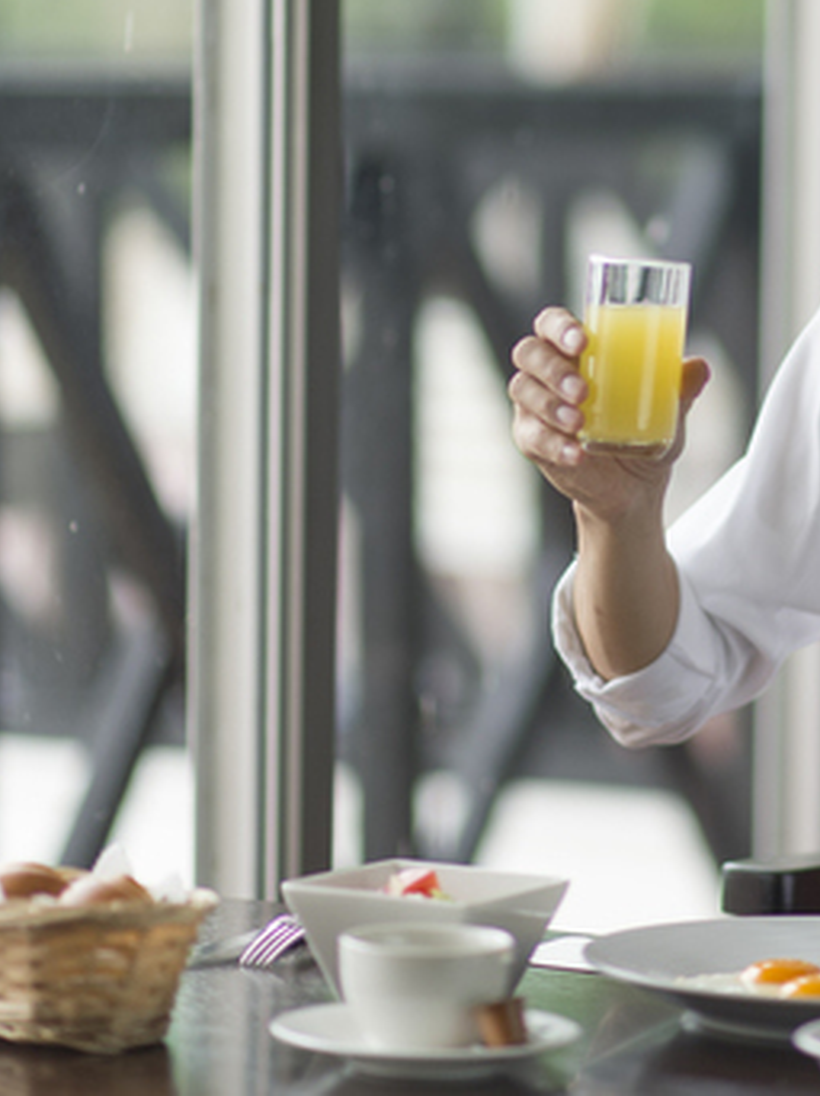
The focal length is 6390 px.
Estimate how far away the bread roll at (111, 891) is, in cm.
349.8
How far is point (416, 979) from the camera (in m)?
3.428
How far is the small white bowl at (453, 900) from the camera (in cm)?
351.0
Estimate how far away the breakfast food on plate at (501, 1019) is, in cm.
343.7
